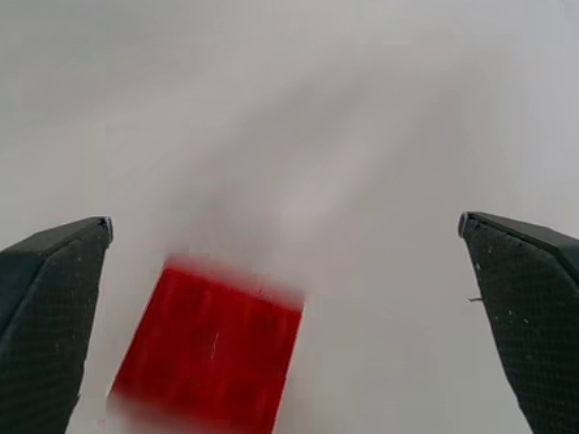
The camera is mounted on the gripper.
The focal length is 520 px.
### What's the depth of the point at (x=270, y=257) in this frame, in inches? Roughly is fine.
6 inches

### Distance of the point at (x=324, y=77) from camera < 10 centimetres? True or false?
False

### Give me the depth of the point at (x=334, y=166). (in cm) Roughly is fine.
18 centimetres

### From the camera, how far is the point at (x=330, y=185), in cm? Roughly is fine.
18 centimetres

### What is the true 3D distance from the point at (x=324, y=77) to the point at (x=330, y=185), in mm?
52 millimetres

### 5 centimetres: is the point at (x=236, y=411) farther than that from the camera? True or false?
True

